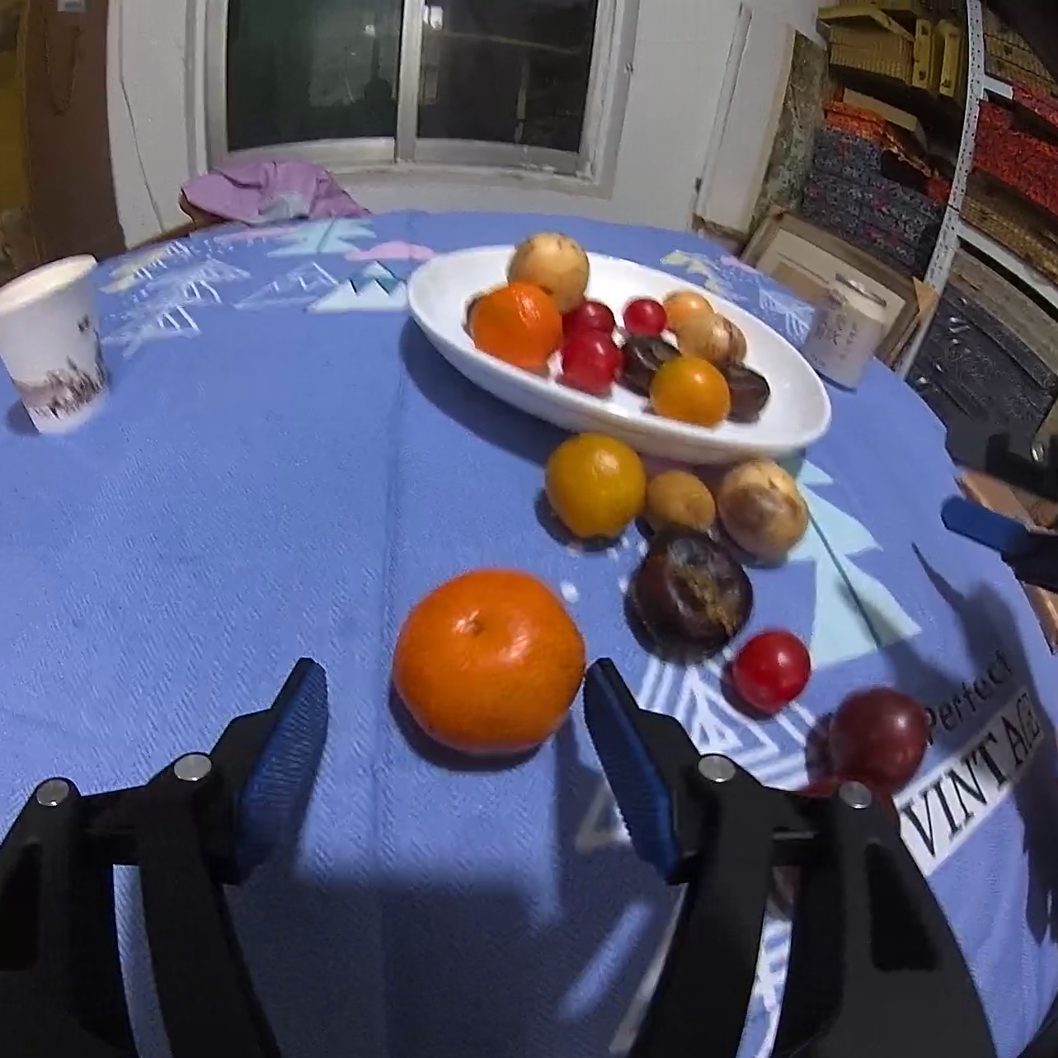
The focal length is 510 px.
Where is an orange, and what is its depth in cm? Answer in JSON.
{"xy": [491, 652], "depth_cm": 9.7}
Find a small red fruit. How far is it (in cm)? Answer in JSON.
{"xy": [646, 317], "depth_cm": 28.3}
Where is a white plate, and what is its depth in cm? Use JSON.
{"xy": [797, 414], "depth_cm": 23.8}
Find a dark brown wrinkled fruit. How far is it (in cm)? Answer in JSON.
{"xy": [692, 596], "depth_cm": 14.7}
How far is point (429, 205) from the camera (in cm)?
116.5
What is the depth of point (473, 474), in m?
0.206
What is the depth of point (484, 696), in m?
0.096
